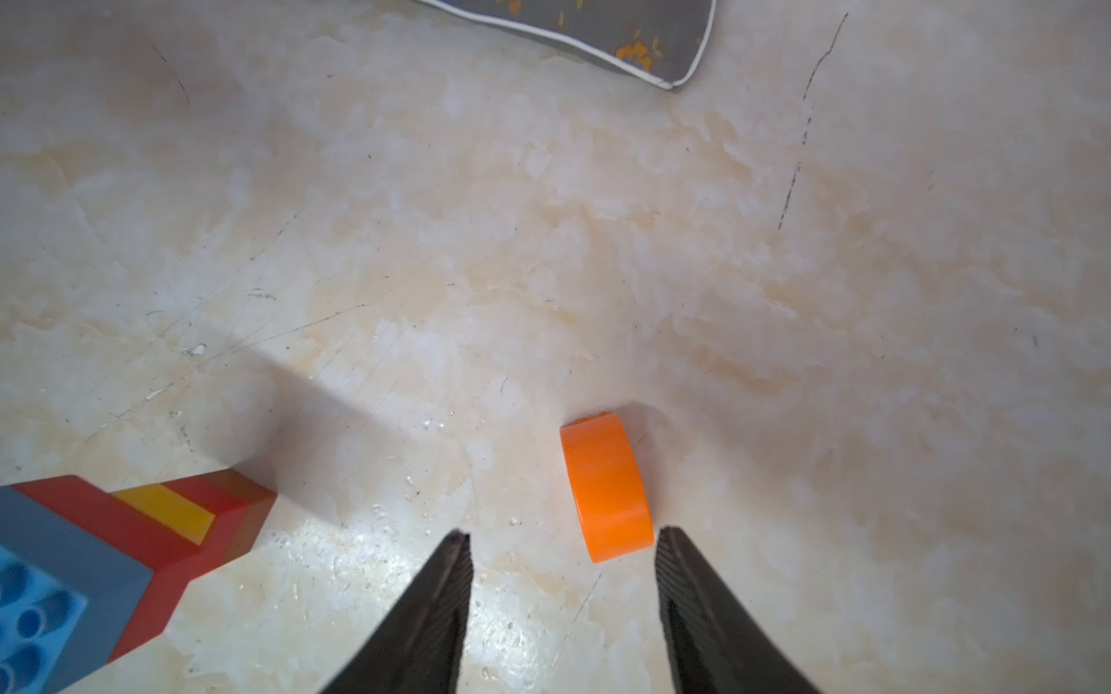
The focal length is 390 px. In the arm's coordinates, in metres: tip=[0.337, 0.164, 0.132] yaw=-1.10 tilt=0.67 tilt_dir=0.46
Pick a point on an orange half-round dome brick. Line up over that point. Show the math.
Orange half-round dome brick: pixel (607, 487)
Going straight down, the gripper lands at: (559, 488)
Error right in the image ≈ 0.022 m
Error up in the image ≈ 0.004 m
Image right, in the arm's axes = (cos(yaw), sin(yaw)) = (cos(-1.10), sin(-1.10)) = (0.454, -0.891)
Image up, in the arm's axes = (-sin(yaw), cos(yaw)) = (0.891, 0.454)
Move = error right × image right + error up × image up = 0.022 × (0.454, -0.891) + 0.004 × (0.891, 0.454) = (0.014, -0.018) m
Target = tip + move = (0.337, 0.164) + (0.014, -0.018) = (0.351, 0.146) m
Distance to move = √(0.014² + (-0.018)²) = 0.023 m
Lined up before moving (within 0.02 m)? 0.023 ≥ 0.02, so no
